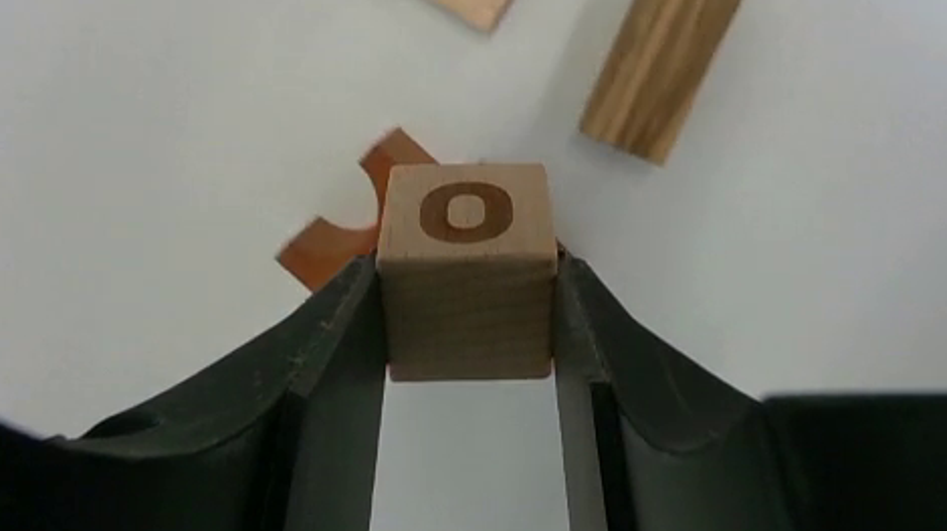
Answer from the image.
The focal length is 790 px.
Approaching the smaller block @ (469, 243) to sweep it over to the grainy tan block @ (681, 13): come at it from the left or right, in camera terms? -> left
Dragging both straight at the camera, does the smaller block @ (469, 243) reach it before the grainy tan block @ (681, 13)? -> yes
To push the smaller block @ (469, 243) away from the grainy tan block @ (681, 13), which side of the smaller block @ (469, 243) does my hand go on, right or left, from the camera's view? -> right
